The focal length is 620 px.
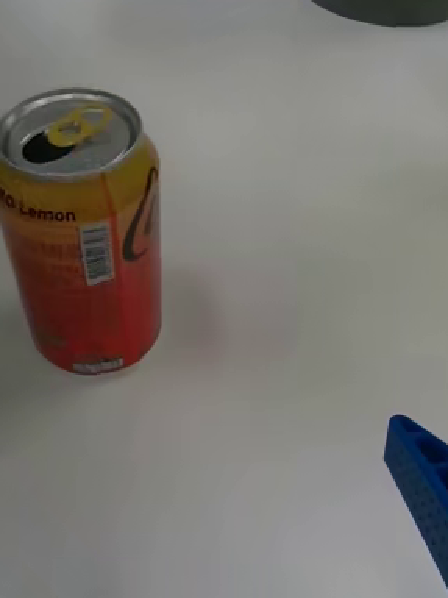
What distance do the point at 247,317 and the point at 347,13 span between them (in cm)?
35.4

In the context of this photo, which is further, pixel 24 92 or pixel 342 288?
pixel 24 92

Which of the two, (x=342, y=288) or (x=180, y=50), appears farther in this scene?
(x=180, y=50)

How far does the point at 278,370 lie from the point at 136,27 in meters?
0.36

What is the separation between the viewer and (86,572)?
0.23 metres

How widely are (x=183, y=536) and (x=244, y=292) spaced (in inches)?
5.18

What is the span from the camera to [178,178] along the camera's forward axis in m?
0.39

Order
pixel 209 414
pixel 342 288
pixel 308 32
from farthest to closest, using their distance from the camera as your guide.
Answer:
pixel 308 32 → pixel 342 288 → pixel 209 414

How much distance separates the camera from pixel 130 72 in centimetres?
46.6

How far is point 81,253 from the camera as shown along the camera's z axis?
223 mm

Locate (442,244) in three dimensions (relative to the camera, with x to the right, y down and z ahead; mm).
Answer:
(126, -32, 366)

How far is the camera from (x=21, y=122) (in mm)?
220

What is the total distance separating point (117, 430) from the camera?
0.899 feet

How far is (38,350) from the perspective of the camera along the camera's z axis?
11.61 inches

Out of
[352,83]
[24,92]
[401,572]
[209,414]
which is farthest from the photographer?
[352,83]

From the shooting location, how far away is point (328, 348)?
1.027ft

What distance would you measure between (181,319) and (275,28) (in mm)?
326

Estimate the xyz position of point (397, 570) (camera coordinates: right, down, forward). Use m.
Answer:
(0.066, 0.104, 0.249)

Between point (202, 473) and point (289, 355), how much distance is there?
7.6 cm

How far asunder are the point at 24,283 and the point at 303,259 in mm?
164

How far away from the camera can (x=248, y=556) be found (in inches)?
9.68

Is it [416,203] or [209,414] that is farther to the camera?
[416,203]

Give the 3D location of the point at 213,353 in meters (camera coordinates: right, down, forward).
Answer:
(-0.006, 0.027, 0.306)
